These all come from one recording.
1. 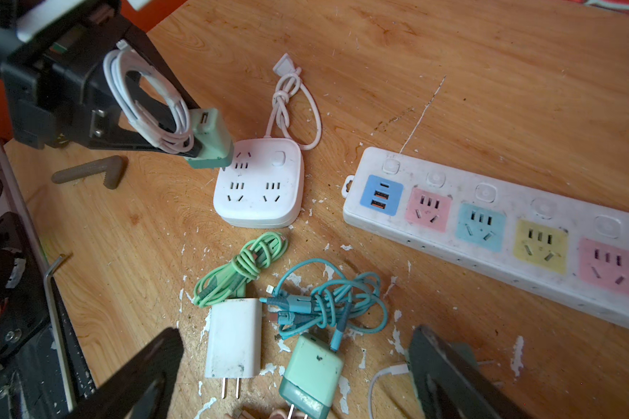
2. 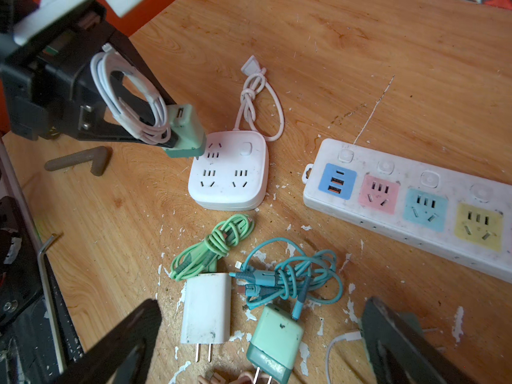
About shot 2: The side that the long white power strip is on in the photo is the right.
